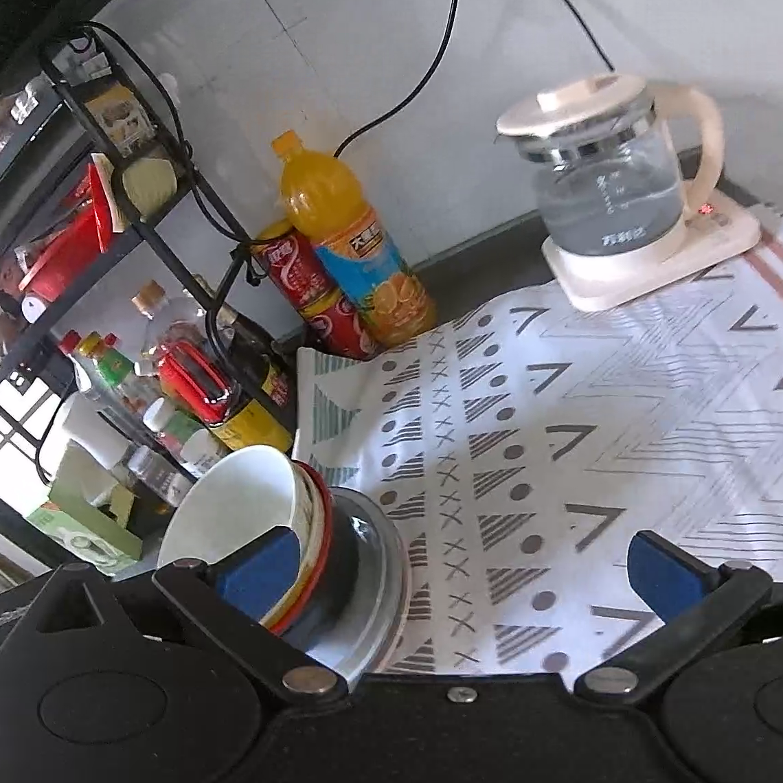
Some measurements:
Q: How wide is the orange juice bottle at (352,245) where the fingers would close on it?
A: 7.7 cm
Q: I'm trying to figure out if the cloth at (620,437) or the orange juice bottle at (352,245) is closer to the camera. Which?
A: the cloth
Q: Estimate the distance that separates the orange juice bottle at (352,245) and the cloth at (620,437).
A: 32.7 cm
